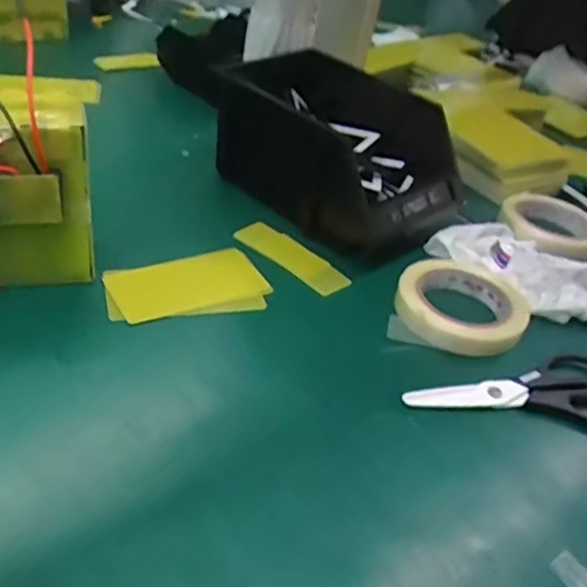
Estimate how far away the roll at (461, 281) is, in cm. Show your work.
Endpoints: (396, 290), (526, 327)
Actual size ≈ 12.2 cm
Apparent size = √((526 - 396)² + (327 - 290)²) = 135 px
Focal length ≈ 610 px
Depth = focal length × actual size / apparent size = 610 × 12.2 / 135 = 55.1 cm
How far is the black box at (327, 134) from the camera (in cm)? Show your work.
Endpoints: (156, 53), (463, 203)
Actual size ≈ 35.9 cm
Apparent size = √((463 - 156)² + (203 - 53)²) = 342 px
Depth = focal length × actual size / apparent size = 610 × 35.9 / 342 = 64.0 cm
